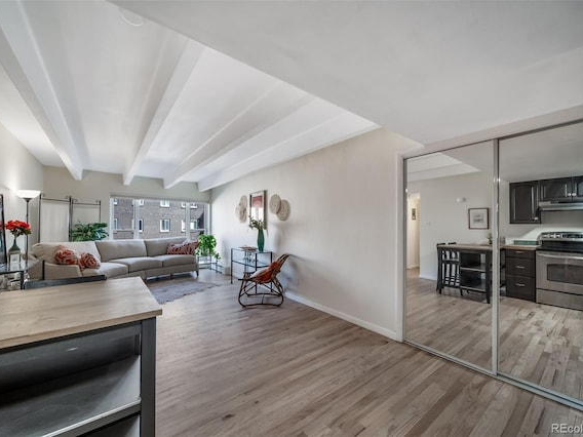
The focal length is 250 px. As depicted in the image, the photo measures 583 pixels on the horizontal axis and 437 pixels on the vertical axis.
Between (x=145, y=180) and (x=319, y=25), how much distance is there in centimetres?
706

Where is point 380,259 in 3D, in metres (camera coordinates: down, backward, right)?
(0.50, -3.04, 1.09)

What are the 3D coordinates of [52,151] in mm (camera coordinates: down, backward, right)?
(-1200, -4368, -4278)

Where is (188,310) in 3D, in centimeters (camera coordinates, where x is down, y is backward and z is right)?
(141, -376, -159)

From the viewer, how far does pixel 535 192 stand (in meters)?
2.29

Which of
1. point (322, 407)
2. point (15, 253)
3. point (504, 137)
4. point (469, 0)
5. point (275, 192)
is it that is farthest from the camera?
point (275, 192)

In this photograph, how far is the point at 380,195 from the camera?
3.07 metres

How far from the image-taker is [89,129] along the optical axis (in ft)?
11.4

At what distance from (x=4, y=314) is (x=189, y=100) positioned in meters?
2.34

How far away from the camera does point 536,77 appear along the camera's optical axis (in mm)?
1435

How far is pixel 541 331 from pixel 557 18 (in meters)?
2.77

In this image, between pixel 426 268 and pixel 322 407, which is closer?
pixel 322 407

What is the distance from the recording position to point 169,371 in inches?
86.3

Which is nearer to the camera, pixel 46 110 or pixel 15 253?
pixel 46 110

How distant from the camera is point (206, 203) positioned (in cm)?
781

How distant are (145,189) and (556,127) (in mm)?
7768

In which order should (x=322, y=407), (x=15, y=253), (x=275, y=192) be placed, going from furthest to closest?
(x=275, y=192)
(x=15, y=253)
(x=322, y=407)

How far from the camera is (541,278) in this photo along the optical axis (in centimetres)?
243

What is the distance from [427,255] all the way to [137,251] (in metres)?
6.10

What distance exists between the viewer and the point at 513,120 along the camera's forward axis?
1.99 metres

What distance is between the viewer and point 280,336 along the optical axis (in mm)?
2871

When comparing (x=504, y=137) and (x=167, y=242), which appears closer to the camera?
(x=504, y=137)

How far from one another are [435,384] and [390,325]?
85 cm
